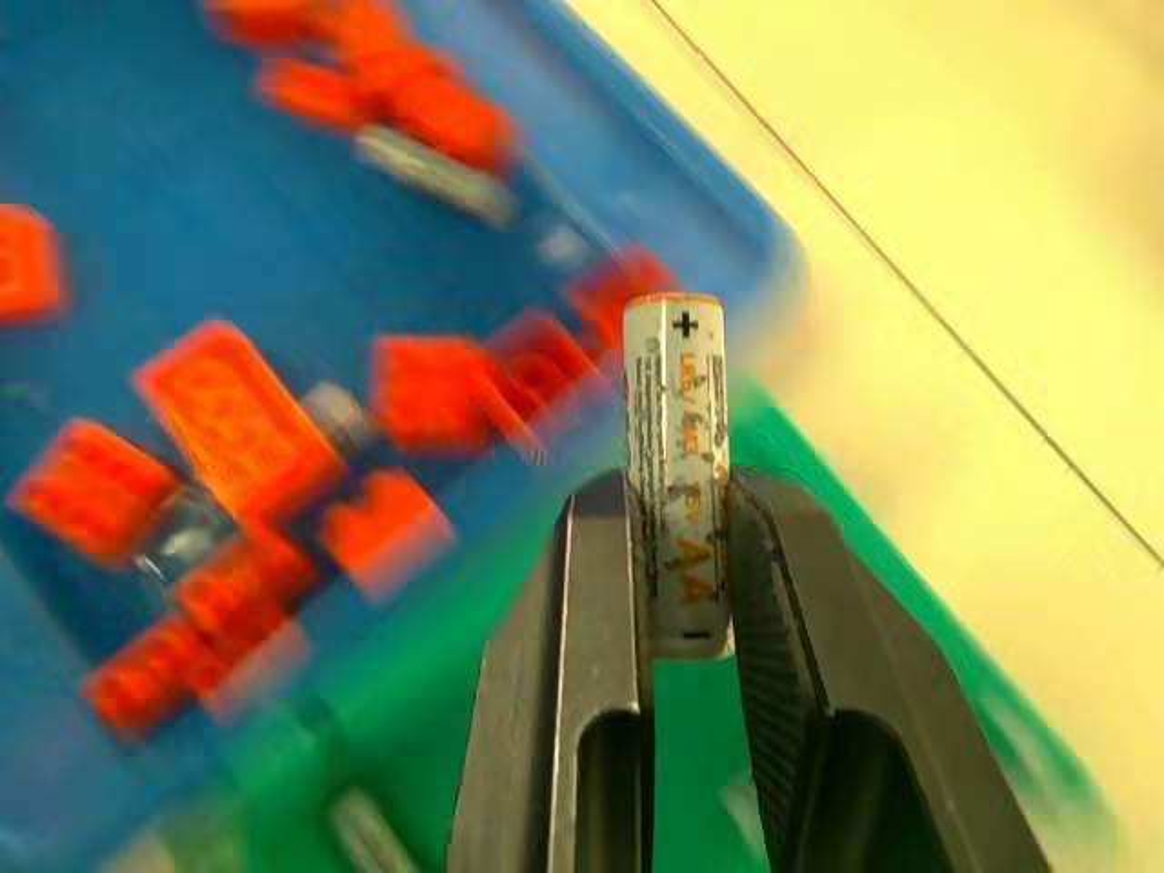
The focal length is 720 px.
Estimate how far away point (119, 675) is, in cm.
17.7
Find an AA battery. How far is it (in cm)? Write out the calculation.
Position in the image: (677, 479)
Opposite edges: (672, 293), (684, 656)
Apparent size = √((684 - 672)² + (656 - 293)²) = 363 px
Actual size ≈ 4.8 cm
Depth = focal length · actual size / apparent size = 720 · 4.8 / 363 = 9.5 cm
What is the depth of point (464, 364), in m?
0.20
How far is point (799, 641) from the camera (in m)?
0.07
